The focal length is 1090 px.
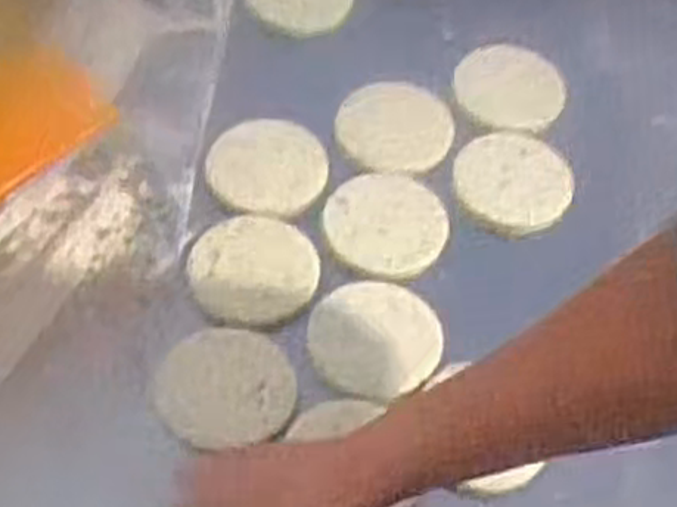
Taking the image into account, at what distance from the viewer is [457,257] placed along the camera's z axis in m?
0.85

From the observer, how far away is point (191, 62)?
96.9 cm

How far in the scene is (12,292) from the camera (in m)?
0.81

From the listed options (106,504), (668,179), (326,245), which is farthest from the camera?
(668,179)

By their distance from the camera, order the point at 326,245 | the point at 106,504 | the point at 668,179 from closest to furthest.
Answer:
1. the point at 106,504
2. the point at 326,245
3. the point at 668,179

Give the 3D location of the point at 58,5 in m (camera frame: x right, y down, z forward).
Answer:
(-0.250, -0.221, 0.985)

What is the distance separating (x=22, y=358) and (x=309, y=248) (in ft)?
0.74

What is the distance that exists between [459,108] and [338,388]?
0.958 ft

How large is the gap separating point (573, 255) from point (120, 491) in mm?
403

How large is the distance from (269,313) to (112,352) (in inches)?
4.58

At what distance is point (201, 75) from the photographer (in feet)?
3.19

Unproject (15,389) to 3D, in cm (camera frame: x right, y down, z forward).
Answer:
(-22.7, 9.6, 76.9)

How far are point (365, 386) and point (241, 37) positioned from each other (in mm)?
382

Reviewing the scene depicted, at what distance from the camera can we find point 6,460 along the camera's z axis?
2.401 feet

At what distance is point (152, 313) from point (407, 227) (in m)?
0.21

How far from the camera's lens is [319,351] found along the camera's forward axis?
789 millimetres

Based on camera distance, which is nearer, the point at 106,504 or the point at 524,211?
the point at 106,504

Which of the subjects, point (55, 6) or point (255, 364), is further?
point (55, 6)

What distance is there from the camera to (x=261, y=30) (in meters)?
1.01

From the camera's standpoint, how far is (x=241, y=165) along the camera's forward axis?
0.88m

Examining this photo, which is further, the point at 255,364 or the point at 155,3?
the point at 155,3

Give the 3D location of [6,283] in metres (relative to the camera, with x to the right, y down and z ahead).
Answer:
(-0.246, 0.023, 0.814)

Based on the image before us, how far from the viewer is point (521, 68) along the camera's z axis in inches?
38.23
